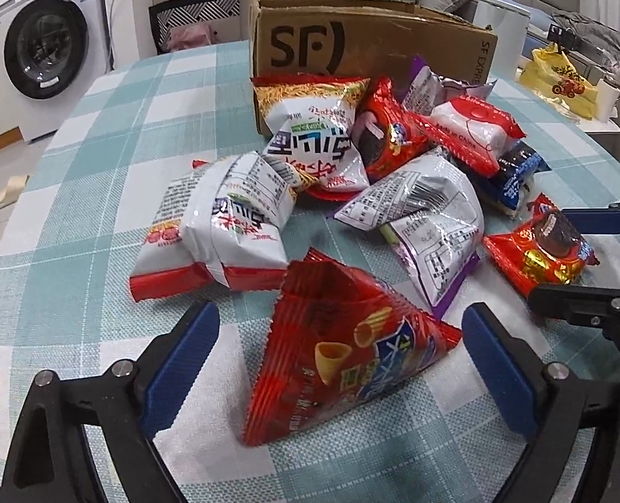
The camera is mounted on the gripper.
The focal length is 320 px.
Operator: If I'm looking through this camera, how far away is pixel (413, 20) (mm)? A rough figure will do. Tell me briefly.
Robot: I'd say 197 millimeters.
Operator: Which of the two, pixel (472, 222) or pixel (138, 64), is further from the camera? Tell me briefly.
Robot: Pixel (138, 64) is deeper.
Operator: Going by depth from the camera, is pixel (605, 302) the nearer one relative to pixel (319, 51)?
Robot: Yes.
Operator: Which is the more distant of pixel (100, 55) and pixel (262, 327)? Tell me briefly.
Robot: That would be pixel (100, 55).
